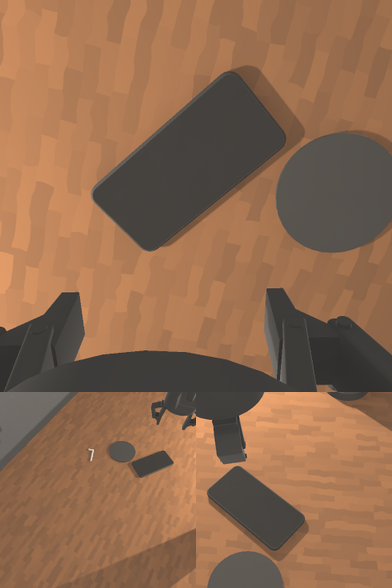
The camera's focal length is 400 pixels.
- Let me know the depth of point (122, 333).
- 37.0 cm.
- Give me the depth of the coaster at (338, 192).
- 31.8 cm.
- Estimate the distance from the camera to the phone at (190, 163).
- 30.8 cm.
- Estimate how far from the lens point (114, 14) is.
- 28.3 cm.
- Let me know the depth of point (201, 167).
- 30.9 cm.
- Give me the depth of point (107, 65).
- 29.5 cm.
